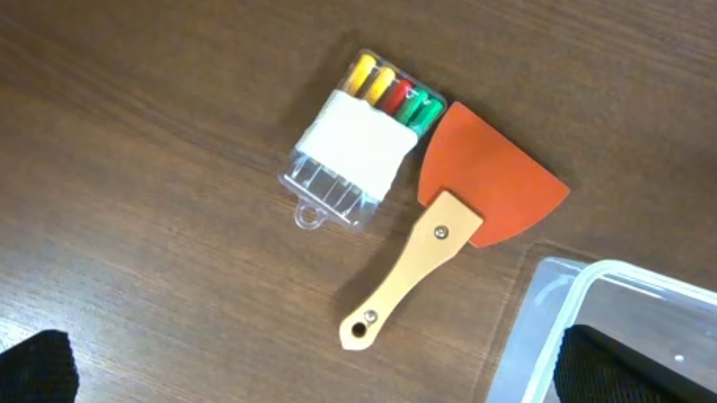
**nearer the camera? the surface at column 94, row 123 or the surface at column 537, row 378**
surface at column 537, row 378

**How far from the camera would you say the surface at column 124, row 223 is, in centimeters? Number only.**
37.8

**how far away is the surface at column 94, row 123 from the surface at column 349, row 185
Report lengths in centimeters. Number only.**
20.4

